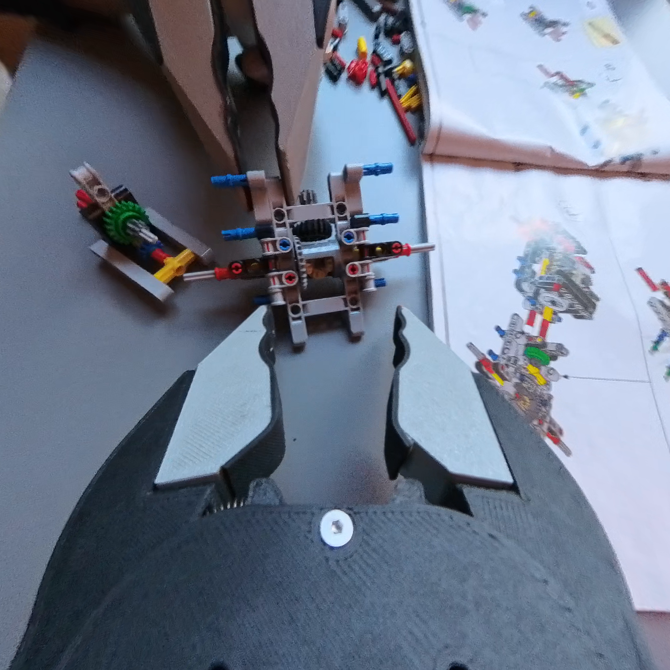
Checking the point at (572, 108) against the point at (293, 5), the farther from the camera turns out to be the point at (572, 108).
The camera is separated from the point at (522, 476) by 6 cm.
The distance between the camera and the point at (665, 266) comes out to 18 cm.
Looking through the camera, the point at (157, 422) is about 7 cm away.
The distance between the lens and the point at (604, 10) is 27 cm.
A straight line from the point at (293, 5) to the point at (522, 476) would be 18 cm long.
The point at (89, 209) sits 14 cm from the camera.
